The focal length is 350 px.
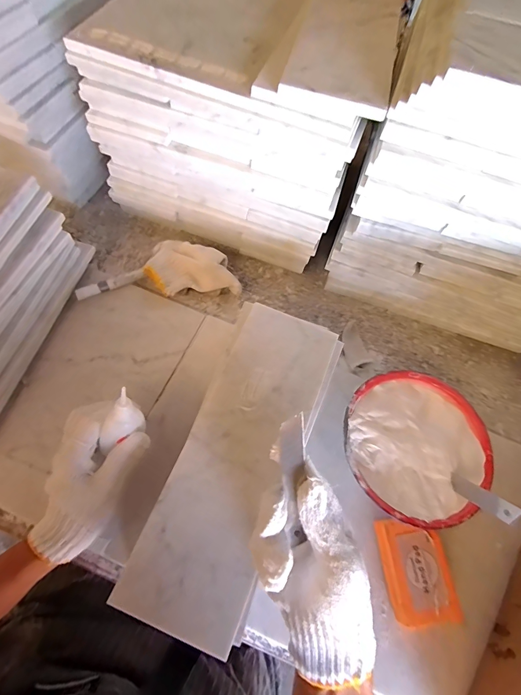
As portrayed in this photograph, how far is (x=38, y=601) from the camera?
405 mm

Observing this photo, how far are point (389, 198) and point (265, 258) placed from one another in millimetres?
201

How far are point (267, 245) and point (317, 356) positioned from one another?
0.21 metres

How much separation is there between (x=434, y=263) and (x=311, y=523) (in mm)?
366

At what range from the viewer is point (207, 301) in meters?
0.52

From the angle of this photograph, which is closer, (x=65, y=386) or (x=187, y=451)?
(x=187, y=451)

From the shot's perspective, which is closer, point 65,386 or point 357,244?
point 65,386

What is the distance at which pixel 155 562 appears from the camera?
0.29 m

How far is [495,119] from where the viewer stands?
0.973ft

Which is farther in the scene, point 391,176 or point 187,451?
point 391,176

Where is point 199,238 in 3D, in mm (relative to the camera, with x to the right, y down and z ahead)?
(-99, -177, 571)

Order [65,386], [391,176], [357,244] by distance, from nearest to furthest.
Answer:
[391,176], [65,386], [357,244]

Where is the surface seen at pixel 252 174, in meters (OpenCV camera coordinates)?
(-0.009, -0.207, 0.423)

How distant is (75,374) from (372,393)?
0.37 metres

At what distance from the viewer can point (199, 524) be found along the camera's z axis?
30.4cm

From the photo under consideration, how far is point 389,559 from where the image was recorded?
0.37 metres

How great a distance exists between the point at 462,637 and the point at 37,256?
24.24 inches

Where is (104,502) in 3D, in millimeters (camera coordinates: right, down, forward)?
(-146, 145, 330)

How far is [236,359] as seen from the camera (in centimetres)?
37.5

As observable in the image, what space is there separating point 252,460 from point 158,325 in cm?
24.5

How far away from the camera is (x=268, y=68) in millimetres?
350

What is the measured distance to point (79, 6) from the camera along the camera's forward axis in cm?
43.2

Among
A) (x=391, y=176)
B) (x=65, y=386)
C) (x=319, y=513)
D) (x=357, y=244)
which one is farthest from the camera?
(x=357, y=244)
